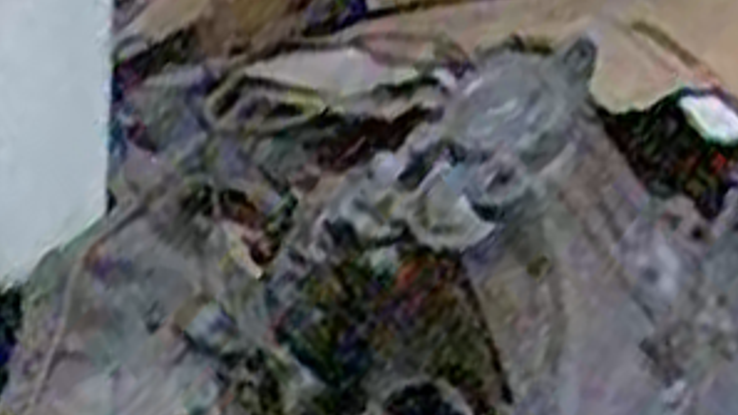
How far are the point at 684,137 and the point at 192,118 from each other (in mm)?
441

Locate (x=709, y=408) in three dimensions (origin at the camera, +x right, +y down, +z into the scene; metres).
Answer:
(0.240, 0.142, 1.220)

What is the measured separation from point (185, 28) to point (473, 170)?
59.6 centimetres

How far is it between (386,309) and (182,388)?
292 mm

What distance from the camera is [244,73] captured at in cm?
160.0

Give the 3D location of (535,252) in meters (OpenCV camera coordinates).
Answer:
(0.109, 0.029, 1.135)

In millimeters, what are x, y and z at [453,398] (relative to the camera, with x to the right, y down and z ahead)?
(56, 128, 1153)

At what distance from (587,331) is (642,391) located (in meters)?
0.07

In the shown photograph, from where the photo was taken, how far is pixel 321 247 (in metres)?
1.23

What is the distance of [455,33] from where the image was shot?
1448 millimetres

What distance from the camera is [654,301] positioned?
1.22m

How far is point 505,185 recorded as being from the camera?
1119 millimetres

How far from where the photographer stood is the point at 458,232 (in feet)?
3.71

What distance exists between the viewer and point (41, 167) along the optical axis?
1.47 meters

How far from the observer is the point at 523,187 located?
1119 mm

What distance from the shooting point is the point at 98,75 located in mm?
1469
